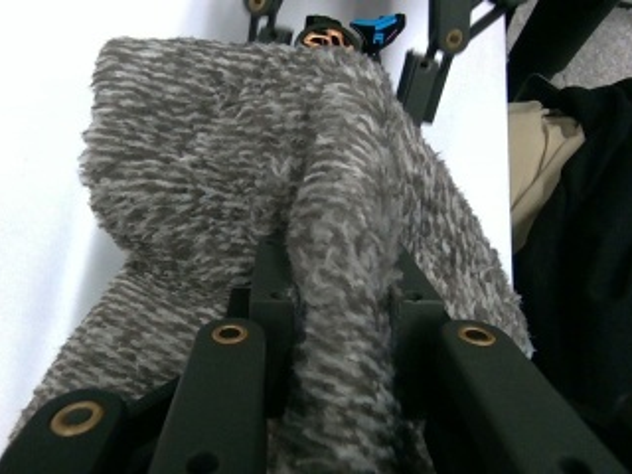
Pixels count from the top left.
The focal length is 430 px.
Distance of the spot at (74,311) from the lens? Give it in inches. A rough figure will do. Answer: 7 inches
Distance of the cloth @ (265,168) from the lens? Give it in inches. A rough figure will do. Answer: 4 inches
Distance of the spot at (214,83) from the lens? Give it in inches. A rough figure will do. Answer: 4 inches
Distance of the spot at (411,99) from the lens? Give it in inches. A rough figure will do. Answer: 6 inches
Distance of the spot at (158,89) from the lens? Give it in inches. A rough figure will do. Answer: 4 inches
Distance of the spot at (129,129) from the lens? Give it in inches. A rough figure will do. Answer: 4 inches
